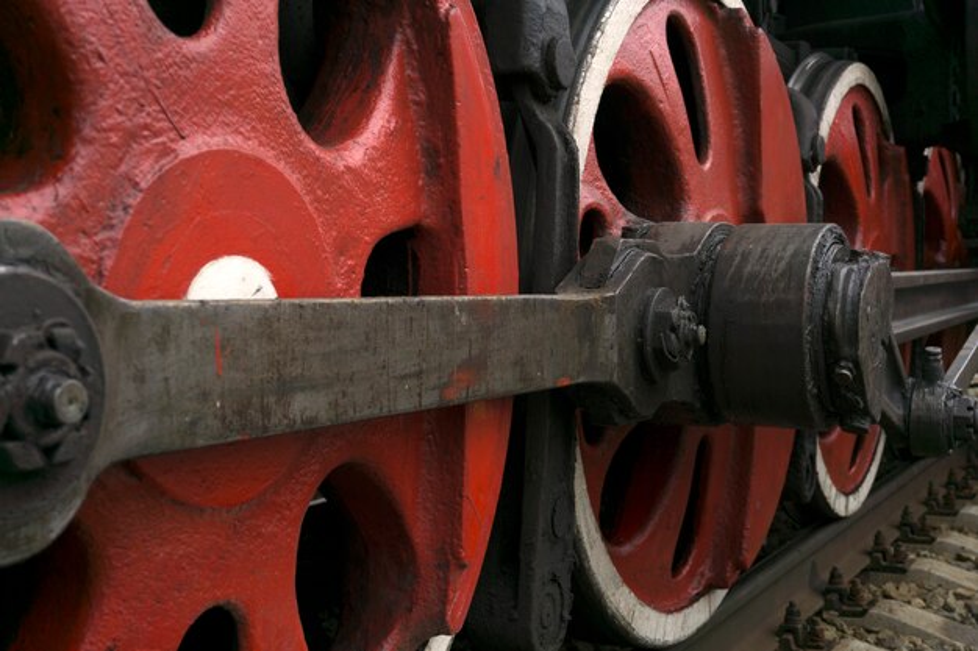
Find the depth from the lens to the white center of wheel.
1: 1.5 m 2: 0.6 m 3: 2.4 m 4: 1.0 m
3
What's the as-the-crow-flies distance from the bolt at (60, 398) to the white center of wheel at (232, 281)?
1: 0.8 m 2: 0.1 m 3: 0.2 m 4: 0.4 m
4
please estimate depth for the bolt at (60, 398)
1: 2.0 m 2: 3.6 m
1
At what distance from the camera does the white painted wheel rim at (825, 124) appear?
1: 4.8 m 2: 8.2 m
1
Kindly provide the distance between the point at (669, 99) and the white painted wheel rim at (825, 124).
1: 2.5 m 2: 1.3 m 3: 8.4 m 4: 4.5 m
2
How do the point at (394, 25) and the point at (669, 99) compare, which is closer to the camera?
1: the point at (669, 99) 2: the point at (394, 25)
2
